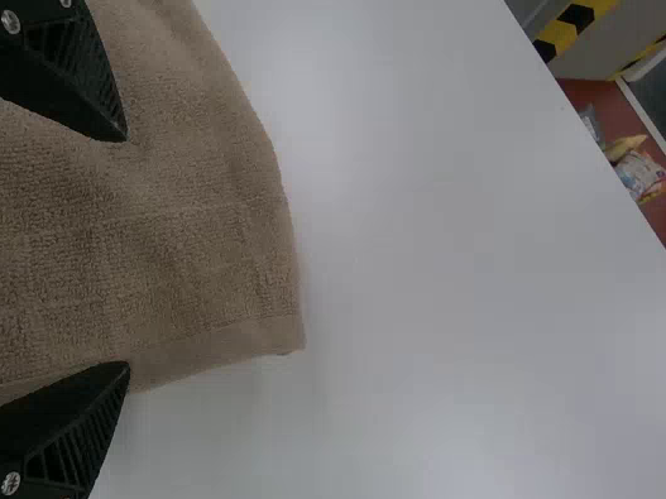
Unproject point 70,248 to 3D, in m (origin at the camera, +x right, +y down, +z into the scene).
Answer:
(-0.111, -0.001, 0.206)

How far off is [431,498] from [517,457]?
0.208ft

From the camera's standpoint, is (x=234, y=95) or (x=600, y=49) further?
(x=600, y=49)

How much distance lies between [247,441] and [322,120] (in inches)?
7.99

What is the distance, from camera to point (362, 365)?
0.842ft

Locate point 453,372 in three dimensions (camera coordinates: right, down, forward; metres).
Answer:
(0.067, 0.069, 0.281)

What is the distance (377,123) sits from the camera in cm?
34.8

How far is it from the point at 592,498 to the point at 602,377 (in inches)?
3.22

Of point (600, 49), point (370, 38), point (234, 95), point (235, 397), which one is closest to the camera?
point (235, 397)

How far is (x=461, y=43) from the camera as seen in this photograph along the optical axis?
1.472 feet

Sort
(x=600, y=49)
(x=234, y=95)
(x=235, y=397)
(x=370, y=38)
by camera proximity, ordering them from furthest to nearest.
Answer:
(x=600, y=49), (x=370, y=38), (x=234, y=95), (x=235, y=397)

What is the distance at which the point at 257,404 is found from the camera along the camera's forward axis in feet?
0.731

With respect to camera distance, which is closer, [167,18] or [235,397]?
[235,397]

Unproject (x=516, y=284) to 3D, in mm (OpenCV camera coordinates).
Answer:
(123, 24, 337)

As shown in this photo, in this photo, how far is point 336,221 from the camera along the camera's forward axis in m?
0.291

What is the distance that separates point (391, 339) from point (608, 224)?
0.259 meters

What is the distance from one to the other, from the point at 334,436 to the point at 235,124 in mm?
165

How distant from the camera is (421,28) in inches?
16.94

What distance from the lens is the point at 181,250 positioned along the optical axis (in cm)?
22.0

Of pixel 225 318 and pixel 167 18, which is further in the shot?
pixel 167 18

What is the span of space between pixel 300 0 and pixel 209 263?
0.246 metres

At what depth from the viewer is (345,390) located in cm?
24.6

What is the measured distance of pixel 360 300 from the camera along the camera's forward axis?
0.274 metres
